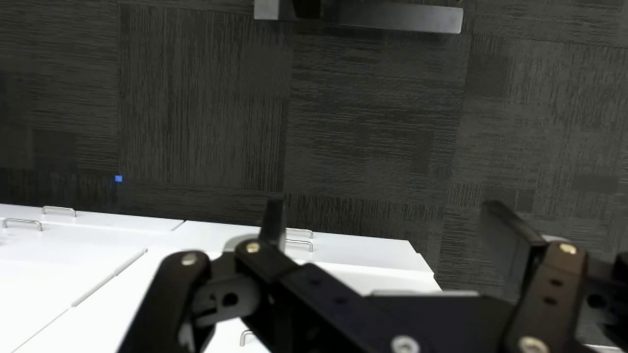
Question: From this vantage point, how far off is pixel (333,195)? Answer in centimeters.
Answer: Along the camera's viewing axis, pixel (333,195) is 130.2cm out.

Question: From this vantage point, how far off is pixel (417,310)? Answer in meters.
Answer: Looking through the camera, pixel (417,310) is about 0.090m away.

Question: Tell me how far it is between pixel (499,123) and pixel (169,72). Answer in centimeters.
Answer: Pixel (499,123) and pixel (169,72) sit about 114.9cm from each other.

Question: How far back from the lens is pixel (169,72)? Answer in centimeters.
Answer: Pixel (169,72) lies at roughly 123.4cm from the camera.

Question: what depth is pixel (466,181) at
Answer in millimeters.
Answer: Seen from the camera, pixel (466,181) lies at a depth of 1282mm.

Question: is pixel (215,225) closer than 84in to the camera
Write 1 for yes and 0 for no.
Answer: 1

